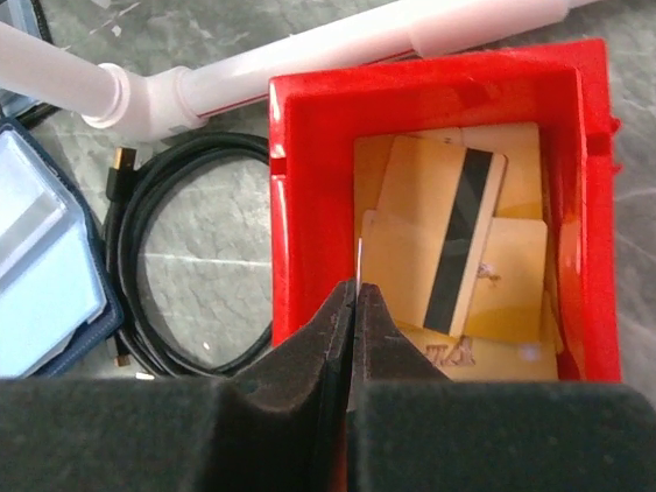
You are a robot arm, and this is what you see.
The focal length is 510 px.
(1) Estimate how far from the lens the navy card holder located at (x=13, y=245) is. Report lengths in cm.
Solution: Approx. 33.4 centimetres
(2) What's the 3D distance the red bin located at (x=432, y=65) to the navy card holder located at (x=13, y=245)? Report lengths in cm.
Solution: Approx. 29.1 centimetres
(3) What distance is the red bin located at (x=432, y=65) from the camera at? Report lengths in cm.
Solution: Approx. 17.1 centimetres
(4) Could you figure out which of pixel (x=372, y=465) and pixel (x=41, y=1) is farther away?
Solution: Pixel (x=41, y=1)
